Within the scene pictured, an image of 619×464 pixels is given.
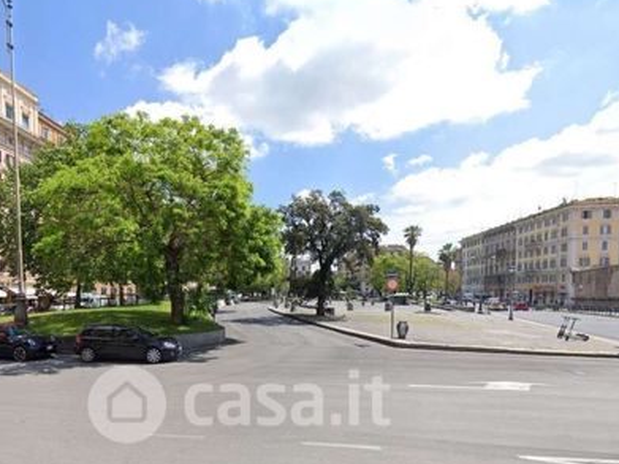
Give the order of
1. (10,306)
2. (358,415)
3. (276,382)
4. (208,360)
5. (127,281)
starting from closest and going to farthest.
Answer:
1. (358,415)
2. (276,382)
3. (208,360)
4. (127,281)
5. (10,306)

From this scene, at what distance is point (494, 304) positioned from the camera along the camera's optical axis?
234ft

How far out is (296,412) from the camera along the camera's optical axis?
32.5 ft

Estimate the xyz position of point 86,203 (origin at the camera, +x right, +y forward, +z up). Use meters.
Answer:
(-9.93, 19.82, 1.27)

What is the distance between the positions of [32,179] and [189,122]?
2184cm

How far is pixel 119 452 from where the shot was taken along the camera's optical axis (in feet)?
23.1

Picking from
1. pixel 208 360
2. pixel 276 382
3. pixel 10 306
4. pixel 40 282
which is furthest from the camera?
pixel 10 306

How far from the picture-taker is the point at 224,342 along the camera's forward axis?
79.6 feet

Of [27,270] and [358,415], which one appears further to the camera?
[27,270]

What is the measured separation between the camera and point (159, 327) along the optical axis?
78.4 ft

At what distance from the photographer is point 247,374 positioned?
14541mm

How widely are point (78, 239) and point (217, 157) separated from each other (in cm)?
751

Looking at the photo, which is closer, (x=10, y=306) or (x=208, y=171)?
(x=208, y=171)

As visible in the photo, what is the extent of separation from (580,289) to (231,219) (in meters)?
76.2

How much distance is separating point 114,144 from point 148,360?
35.3 feet

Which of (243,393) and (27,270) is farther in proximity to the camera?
(27,270)

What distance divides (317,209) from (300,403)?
36031 millimetres

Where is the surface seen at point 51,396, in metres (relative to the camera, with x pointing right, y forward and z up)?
(-6.34, 10.85, -4.05)

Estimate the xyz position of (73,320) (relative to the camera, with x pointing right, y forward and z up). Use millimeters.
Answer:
(-13770, 25918, -5180)

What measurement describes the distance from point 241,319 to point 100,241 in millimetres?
24890

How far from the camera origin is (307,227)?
4641 cm

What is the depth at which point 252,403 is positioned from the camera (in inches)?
420

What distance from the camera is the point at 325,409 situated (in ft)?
34.0
